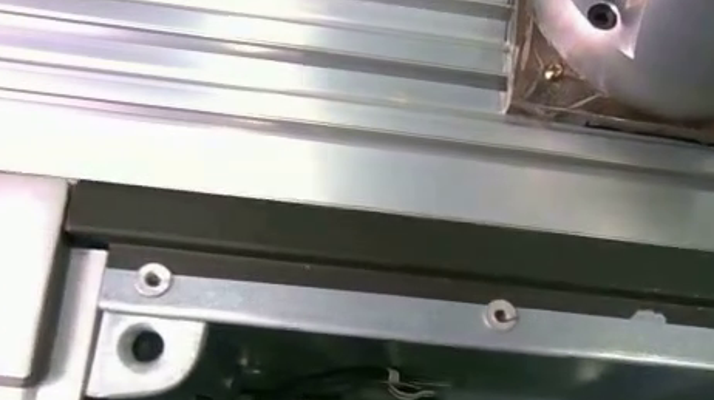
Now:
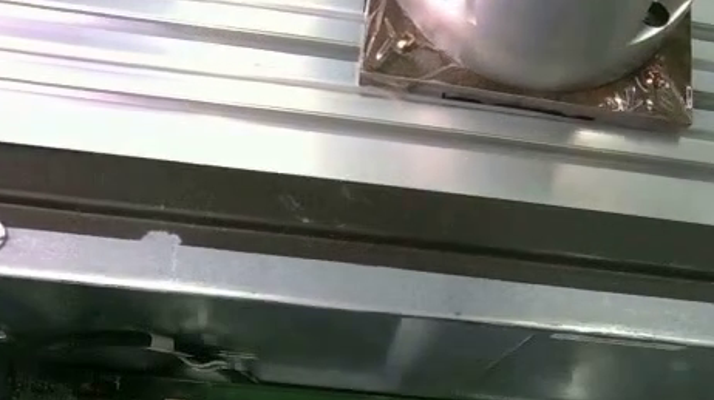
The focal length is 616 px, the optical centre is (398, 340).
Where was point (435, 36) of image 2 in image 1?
[581, 66]
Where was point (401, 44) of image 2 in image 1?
[548, 74]
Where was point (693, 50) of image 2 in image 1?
out of view
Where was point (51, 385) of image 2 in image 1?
out of view
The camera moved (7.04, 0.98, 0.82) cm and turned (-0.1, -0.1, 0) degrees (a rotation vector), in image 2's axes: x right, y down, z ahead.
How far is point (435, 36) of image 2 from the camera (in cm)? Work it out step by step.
In image 1: (581, 66)
Lens distortion: small
Without the rotation = (581, 66) rotated by (0.1, 0.1, 0) degrees = (582, 65)
Disparity in x = 582 - 435 = 147 px
Pixels from centre = 582 - 398 = 184 px
Depth = (focal length * move right - pixels from centre * move ahead) / disparity = (616 * 7.04 - 184 * 0.82) / 147 = (4336.64 - 150.88) / 147 = 4185.76 / 147 = 28.5 cm
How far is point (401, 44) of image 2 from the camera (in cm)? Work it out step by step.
In image 1: (548, 74)
Lens distortion: small
Without the rotation = (548, 74) rotated by (0.1, 0.1, 0) degrees = (549, 73)
Disparity in x = 549 - 401 = 148 px
Pixels from centre = 549 - 398 = 151 px
Depth = (focal length * move right - pixels from centre * move ahead) / disparity = (616 * 7.04 - 151 * 0.82) / 148 = (4336.64 - 123.82) / 148 = 4212.82 / 148 = 28.5 cm
